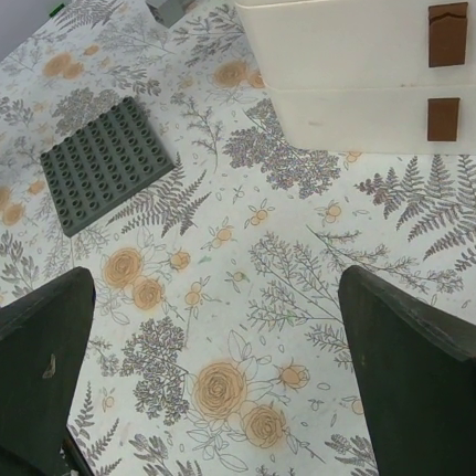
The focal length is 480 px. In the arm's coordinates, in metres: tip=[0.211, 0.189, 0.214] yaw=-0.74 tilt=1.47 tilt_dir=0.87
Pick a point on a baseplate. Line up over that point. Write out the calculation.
Baseplate: pixel (108, 160)
Where the gripper would land: (333, 410)
Gap right in the picture ≈ -0.198 m
Gap up in the picture ≈ 0.258 m
Picture right, in the arm's axes = (cos(yaw), sin(yaw)) = (cos(-0.74), sin(-0.74)) = (0.738, -0.674)
Picture up, in the arm's axes = (-sin(yaw), cos(yaw)) = (0.674, 0.738)
Move = gap right × picture right + gap up × picture up = -0.198 × (0.738, -0.674) + 0.258 × (0.674, 0.738) = (0.028, 0.324) m
Target = tip + move = (0.211, 0.189) + (0.028, 0.324) = (0.239, 0.513) m
Length of the move = √(0.028² + 0.324²) = 0.325 m
Lined up before moving (within 0.02 m)? 0.325 ≥ 0.02, so no
